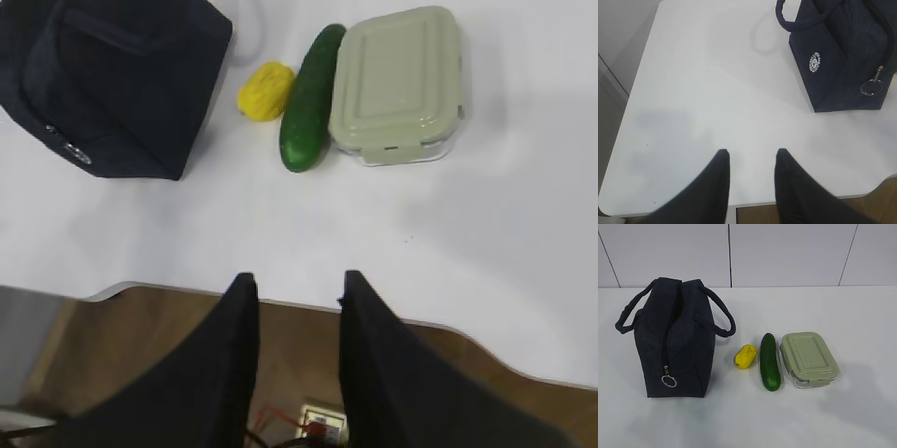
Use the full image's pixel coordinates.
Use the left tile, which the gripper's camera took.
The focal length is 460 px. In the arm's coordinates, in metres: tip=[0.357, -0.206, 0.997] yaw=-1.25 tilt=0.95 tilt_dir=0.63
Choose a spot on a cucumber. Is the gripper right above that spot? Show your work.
Cucumber: pixel (311, 97)
Where the gripper would land: (431, 383)
Gap right in the image ≈ -0.069 m
Gap up in the image ≈ 0.253 m
Image right, in the arm's axes = (cos(yaw), sin(yaw)) = (cos(-1.25), sin(-1.25)) = (0.315, -0.949)
Image up, in the arm's axes = (-sin(yaw), cos(yaw)) = (0.949, 0.315)
Move = gap right × image right + gap up × image up = -0.069 × (0.315, -0.949) + 0.253 × (0.949, 0.315) = (0.218, 0.145) m
New position = tip + move = (0.357, -0.206) + (0.218, 0.145) = (0.575, -0.061) m
Distance to move = √(0.218² + 0.145²) = 0.262 m
Lined up (within 0.02 m)? 0.262 ≥ 0.02, so no
